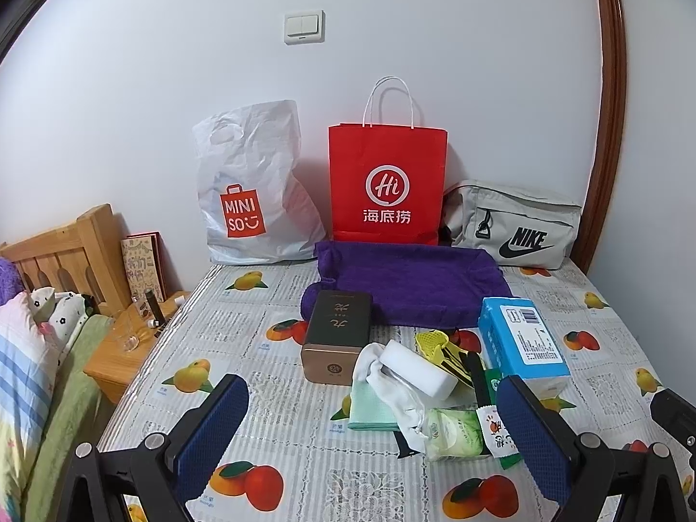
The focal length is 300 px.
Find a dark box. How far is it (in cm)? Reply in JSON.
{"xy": [337, 336], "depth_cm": 35.2}
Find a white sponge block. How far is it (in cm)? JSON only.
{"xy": [419, 368], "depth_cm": 30.2}
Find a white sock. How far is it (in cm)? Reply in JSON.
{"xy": [385, 385], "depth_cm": 31.9}
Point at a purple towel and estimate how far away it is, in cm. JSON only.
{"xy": [407, 281], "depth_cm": 55.9}
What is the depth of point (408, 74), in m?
0.529
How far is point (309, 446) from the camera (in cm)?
29.2
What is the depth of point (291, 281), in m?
0.552
